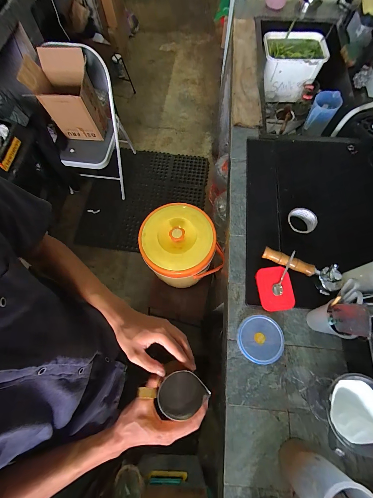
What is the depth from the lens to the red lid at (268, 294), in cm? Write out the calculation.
Edges: (270, 266), (280, 311)
Actual size parallel to the image plane ~ 12.5 cm
Size in the image = sqrt((280 - 270)**2 + (311 - 266)**2) = 46 px
Focal length ~ 230 px
Distance from the camera = focal length * actual size / size in the image = 230 * 12.5 / 46 = 62.5 cm
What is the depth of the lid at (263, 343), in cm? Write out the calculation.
Edges: (260, 314), (260, 365)
Actual size parallel to the image plane ~ 13.2 cm
Size in the image = 365 - 314 = 51 px
Distance from the camera = focal length * actual size / size in the image = 230 * 13.2 / 51 = 59.5 cm
